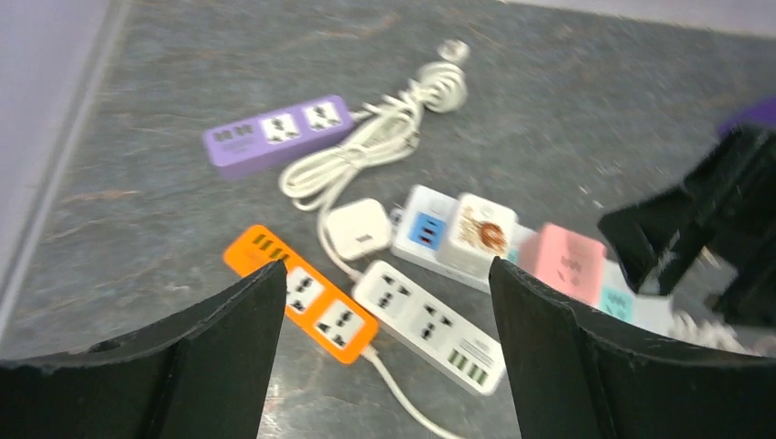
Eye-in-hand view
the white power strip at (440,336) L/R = right
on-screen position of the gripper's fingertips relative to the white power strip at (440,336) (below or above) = above
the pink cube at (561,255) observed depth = 35.4 cm
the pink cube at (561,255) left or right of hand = right
